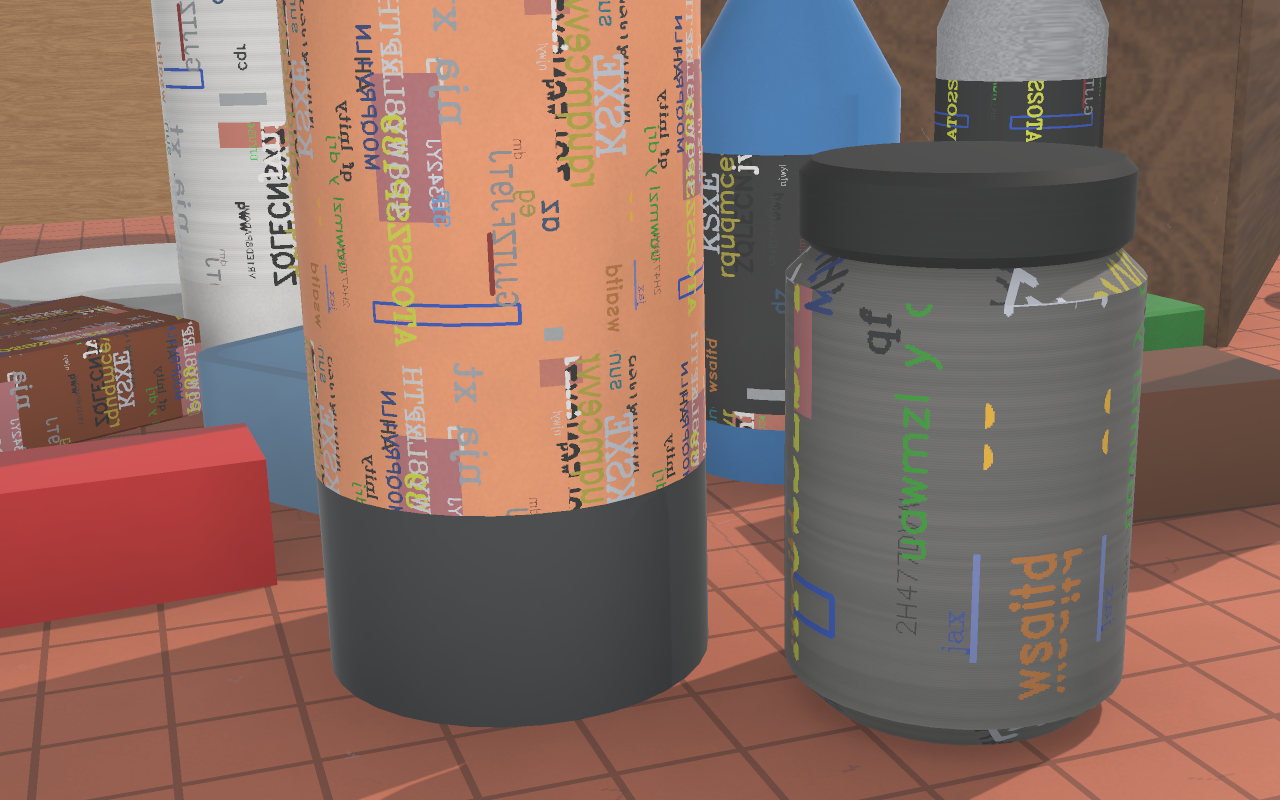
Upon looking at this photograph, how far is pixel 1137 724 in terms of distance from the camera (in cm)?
26.7

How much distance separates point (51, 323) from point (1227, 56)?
0.399 metres

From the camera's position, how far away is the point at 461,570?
26.5 centimetres

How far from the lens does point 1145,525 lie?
0.365 meters

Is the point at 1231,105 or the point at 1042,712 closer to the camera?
the point at 1042,712

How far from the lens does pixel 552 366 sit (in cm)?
25.6

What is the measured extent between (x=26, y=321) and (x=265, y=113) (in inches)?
4.11

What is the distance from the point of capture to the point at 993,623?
0.249m

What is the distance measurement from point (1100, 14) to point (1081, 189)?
10.52 inches

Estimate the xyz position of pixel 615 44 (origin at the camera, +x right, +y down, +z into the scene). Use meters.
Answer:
(-0.004, -0.058, 0.249)

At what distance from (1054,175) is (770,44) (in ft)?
0.519

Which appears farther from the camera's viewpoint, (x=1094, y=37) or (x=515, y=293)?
(x=1094, y=37)

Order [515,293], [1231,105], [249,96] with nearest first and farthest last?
[515,293] → [249,96] → [1231,105]

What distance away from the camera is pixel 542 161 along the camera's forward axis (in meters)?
0.247

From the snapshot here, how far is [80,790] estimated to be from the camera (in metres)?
0.254

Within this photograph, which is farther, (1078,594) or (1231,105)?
(1231,105)

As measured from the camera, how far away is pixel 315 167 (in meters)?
0.259

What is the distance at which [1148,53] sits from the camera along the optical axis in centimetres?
52.7

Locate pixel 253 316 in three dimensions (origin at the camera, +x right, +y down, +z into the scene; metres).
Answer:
(-0.123, -0.027, 0.484)

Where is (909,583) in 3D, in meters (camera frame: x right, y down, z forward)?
(0.044, 0.030, 0.250)

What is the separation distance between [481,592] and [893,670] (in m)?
0.072

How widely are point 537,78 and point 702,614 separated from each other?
0.364 ft

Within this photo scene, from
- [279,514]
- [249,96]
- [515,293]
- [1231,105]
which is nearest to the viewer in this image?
[515,293]
